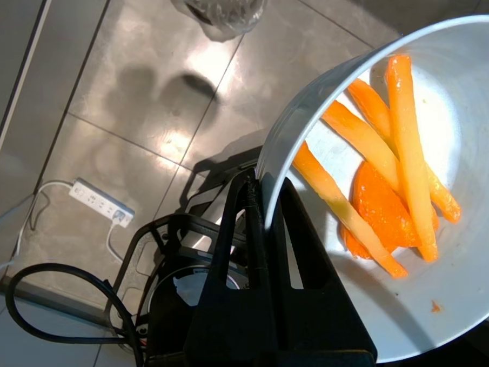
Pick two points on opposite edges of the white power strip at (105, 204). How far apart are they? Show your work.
Actual span ≈ 20.8 cm
Endpoints: (73, 185), (130, 220)
Span in the image = √((130 − 73)² + (220 − 185)²) = 67 px
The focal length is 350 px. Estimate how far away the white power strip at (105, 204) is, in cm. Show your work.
Distance from the camera = focal length × actual span ÷ span in the image = 350 × 20.8 ÷ 67 = 108.7 cm
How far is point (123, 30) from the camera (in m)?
0.99
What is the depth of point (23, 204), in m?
0.97
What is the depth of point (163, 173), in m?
1.15
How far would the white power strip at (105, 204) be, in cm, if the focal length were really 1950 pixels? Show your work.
Distance from the camera = focal length × actual span ÷ span in the image = 1950 × 20.8 ÷ 67 = 605.4 cm
